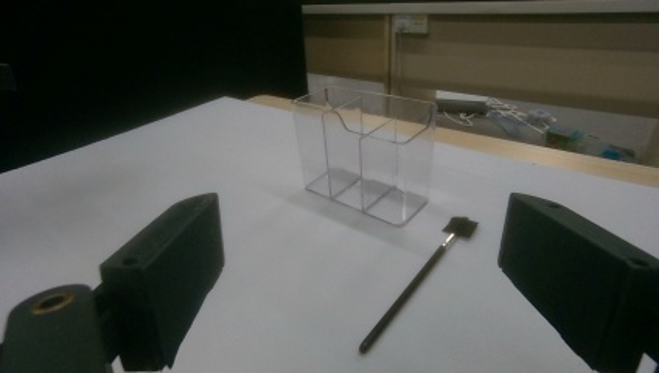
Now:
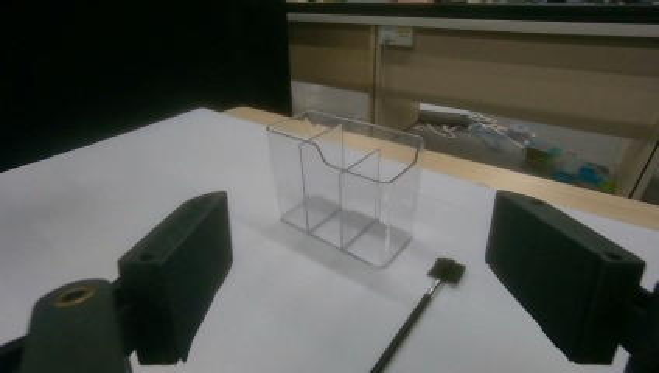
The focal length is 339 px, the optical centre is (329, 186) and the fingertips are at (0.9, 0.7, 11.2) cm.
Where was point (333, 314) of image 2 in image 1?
[355, 265]
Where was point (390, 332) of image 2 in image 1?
[408, 278]
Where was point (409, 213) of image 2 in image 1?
[425, 176]
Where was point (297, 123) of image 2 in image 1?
[319, 97]
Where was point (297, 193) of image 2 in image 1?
[321, 165]
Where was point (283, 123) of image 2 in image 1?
[307, 97]
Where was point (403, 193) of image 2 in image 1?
[419, 155]
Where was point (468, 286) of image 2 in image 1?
[480, 240]
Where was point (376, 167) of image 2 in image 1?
[394, 135]
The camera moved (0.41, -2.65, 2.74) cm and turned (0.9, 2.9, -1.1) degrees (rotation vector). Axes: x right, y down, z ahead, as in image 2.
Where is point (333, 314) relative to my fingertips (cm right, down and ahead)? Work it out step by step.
Match in image 1: (355, 265)
Lens distortion: small
Corrected for the turn = (355, 265) rotated by (-0.9, -2.9, 1.1) degrees = (336, 271)
Shift in y = 271 − 314 = -43 px
Pixels from centre = 271 − 186 = 85 px
Depth = (focal length × move down − pixels from centre × move ahead) ÷ shift = (339 × (-2.65) − 85 × 2.74) ÷ (-43) = (-898.35 − 232.9) ÷ (-43) = -1131.25 ÷ (-43) = 26.3 cm
Right of the camera = (x − centre x) × depth ÷ focal length = (333 − 329) × 26.3 ÷ 339 = 0.3 cm
Down from the camera = (y − centre y) × depth ÷ focal length = (314 − 186) × 26.3 ÷ 339 = 9.9 cm
From the fingertips = (right, down, depth) − fingertips = (0.3, 9.9, 26.3) − (0.9, 0.7, 11.2) = (-0.6, 9.2, 15.1) cm
Between the fingers? no
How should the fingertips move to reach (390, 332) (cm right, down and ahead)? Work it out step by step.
Match in image 1: (408, 278)
Lens distortion: small
Corrected for the turn = (408, 278) rotated by (-0.9, -2.9, 1.1) degrees = (389, 284)
Shift in y = 284 − 332 = -48 px
Pixels from centre = 284 − 186 = 98 px
Depth = (focal length × move down − pixels from centre × move ahead) ÷ shift = (339 × (-2.65) − 98 × 2.74) ÷ (-48) = (-898.35 − 268.52) ÷ (-48) = -1166.87 ÷ (-48) = 24.3 cm
Right of the camera = (x − centre x) × depth ÷ focal length = (390 − 329) × 24.3 ÷ 339 = 4.4 cm
Down from the camera = (y − centre y) × depth ÷ focal length = (332 − 186) × 24.3 ÷ 339 = 10.5 cm
From the fingertips = (right, down, depth) − fingertips = (4.4, 10.5, 24.3) − (0.9, 0.7, 11.2) = (3.5, 9.8, 13.1) cm
Between the fingers? no
